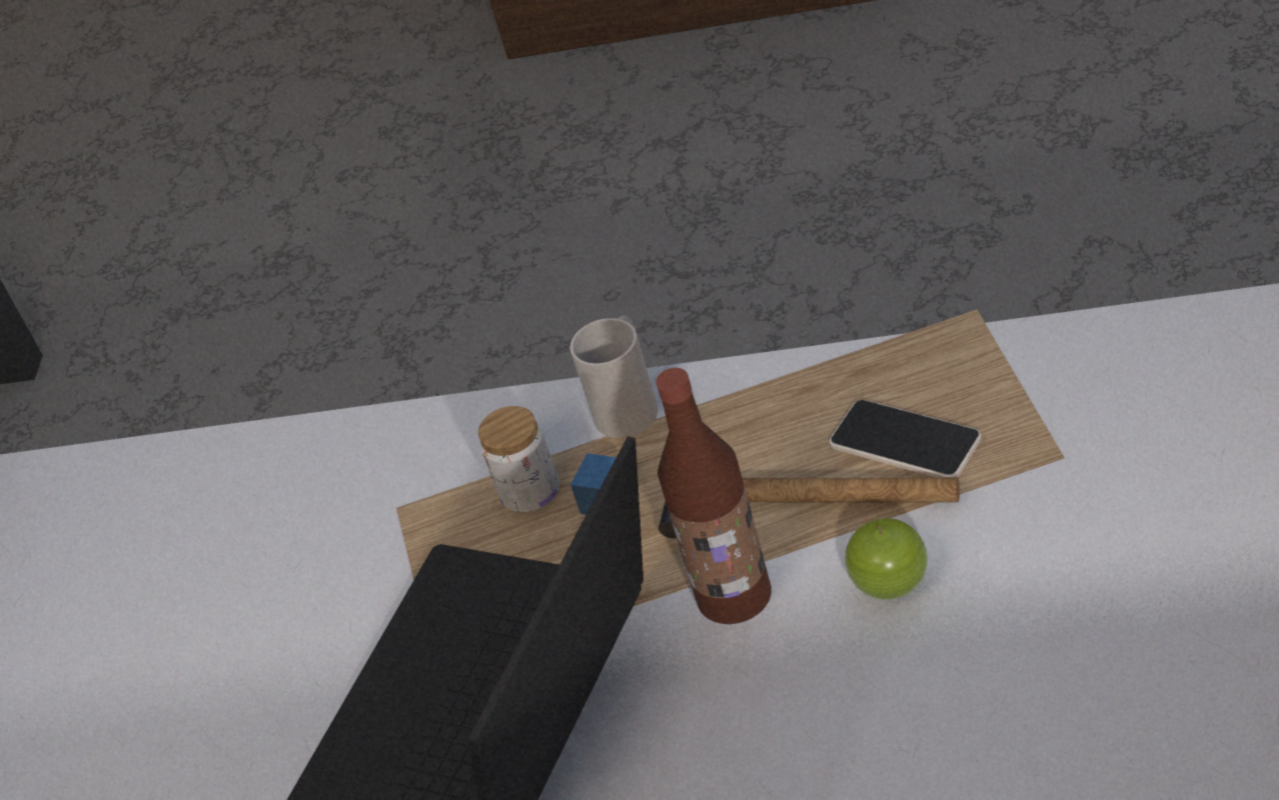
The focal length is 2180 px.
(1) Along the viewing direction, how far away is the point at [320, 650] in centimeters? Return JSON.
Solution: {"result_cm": 224}
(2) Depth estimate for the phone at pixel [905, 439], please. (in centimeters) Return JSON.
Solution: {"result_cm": 226}
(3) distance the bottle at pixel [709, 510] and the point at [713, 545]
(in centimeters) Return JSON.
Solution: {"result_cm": 5}
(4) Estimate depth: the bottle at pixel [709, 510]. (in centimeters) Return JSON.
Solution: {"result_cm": 203}
